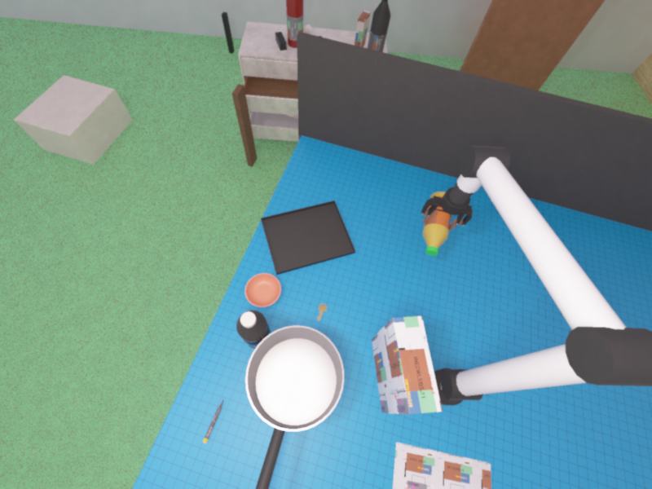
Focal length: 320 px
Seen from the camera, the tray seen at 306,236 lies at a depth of 36 inches.
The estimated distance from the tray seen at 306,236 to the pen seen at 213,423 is 20 inches.
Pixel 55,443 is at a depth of 53 inches.
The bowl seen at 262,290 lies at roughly 33 inches from the camera.
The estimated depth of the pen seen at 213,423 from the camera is 27 inches.
